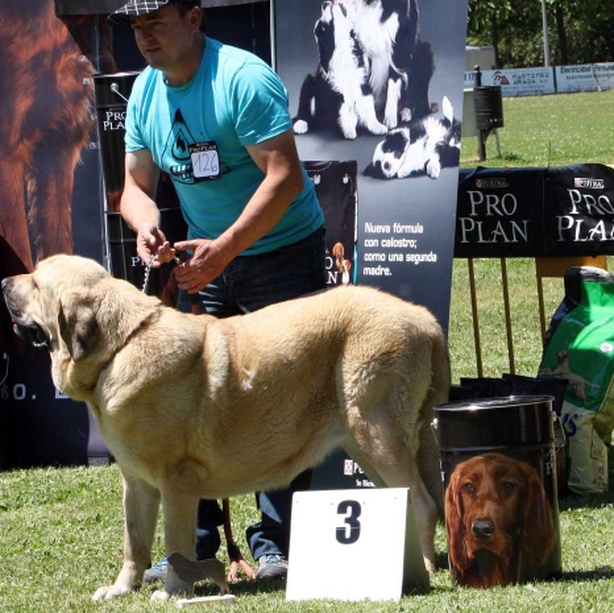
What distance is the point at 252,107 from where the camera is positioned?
9577 mm

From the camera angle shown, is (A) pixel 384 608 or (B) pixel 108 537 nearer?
(A) pixel 384 608

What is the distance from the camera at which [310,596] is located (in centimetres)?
919

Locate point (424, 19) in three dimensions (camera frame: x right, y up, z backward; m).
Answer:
(0.56, 1.36, -12.32)

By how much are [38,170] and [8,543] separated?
3873 millimetres

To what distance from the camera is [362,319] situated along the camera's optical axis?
970 cm

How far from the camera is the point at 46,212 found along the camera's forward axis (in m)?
15.5

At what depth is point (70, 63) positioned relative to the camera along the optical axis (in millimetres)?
15111

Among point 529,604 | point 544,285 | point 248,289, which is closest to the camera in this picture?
point 529,604

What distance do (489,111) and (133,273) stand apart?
114ft

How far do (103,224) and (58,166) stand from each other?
0.43 metres

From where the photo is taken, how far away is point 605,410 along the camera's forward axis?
42.8 feet

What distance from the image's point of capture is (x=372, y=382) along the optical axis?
967 centimetres

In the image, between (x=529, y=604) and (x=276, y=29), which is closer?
(x=529, y=604)

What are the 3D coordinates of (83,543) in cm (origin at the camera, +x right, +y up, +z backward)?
(-102, -108, -1190)

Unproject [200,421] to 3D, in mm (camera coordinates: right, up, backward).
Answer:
(-390, -422, -9583)

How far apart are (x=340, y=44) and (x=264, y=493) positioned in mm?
2836

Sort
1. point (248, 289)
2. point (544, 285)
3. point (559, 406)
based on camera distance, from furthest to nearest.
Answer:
point (544, 285) > point (559, 406) > point (248, 289)

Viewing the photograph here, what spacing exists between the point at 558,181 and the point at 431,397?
14.9 ft

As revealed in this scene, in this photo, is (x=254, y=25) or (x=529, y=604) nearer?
(x=529, y=604)

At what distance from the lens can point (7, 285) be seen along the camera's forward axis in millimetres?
9698

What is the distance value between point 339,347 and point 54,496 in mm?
4692

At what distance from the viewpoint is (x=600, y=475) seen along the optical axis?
1302 centimetres
